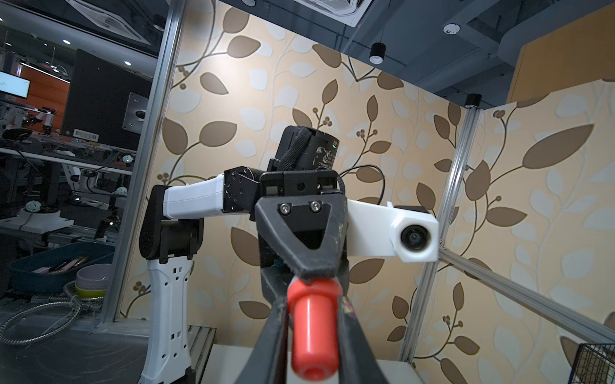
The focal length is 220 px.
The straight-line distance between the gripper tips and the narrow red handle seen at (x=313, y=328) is 0.5 in.
